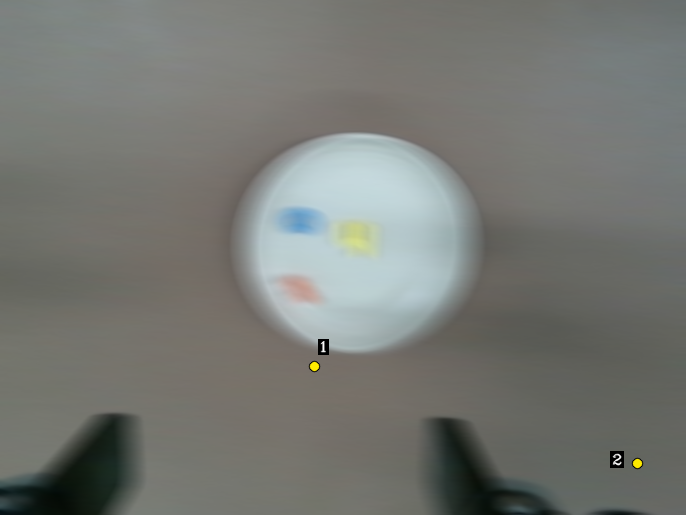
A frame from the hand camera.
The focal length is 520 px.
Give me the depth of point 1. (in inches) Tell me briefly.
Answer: 20.3 inches.
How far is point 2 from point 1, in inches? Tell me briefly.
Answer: roughly 13.9 inches
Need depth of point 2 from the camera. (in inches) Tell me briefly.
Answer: Looks like 21.8 inches.
